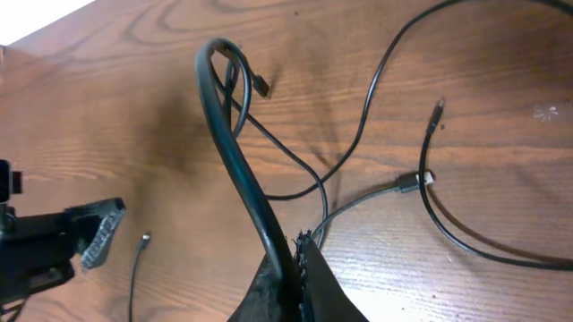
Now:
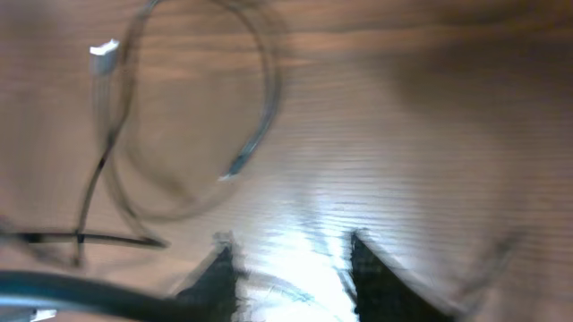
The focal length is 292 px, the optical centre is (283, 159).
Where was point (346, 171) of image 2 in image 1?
[443, 264]
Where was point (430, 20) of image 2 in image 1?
[514, 143]
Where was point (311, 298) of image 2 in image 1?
out of view
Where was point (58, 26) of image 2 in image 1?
[186, 127]
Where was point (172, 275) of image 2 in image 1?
out of view
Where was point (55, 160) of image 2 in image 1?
[171, 232]
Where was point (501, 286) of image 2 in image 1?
out of view
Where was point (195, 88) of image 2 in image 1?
[303, 184]
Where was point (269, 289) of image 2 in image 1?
out of view
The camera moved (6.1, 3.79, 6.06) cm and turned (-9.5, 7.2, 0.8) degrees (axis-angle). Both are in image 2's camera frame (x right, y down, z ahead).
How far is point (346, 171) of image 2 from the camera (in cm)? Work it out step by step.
In image 1: (443, 264)
Lens distortion: small
With the camera's turn undone = (443, 264) rotated by (9.5, -7.2, -0.8) degrees = (394, 206)
Parallax in x = 394 − 346 = 48 px
Pixels from centre = 394 − 283 = 111 px
Depth = (focal length × move right − pixels from centre × move ahead) / parallax = (292 × 6.1 − 111 × 6.06) / 48 = (1781.2 − 672.66) / 48 = 1108.54 / 48 = 23.1 cm
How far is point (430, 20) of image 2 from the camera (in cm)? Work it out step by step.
In image 1: (514, 143)
Lens distortion: small
With the camera's turn undone = (514, 143) rotated by (9.5, -7.2, -0.8) degrees = (463, 94)
Parallax in y = 94 − 20 = 74 px
Pixels from centre = 94 − 159 = -65 px
Depth = (focal length × move down − pixels from centre × move ahead) / parallax = (292 × 3.79 − (-65) × 6.06) / 74 = (1106.68 − (-393.9)) / 74 = 1500.58 / 74 = 20.3 cm
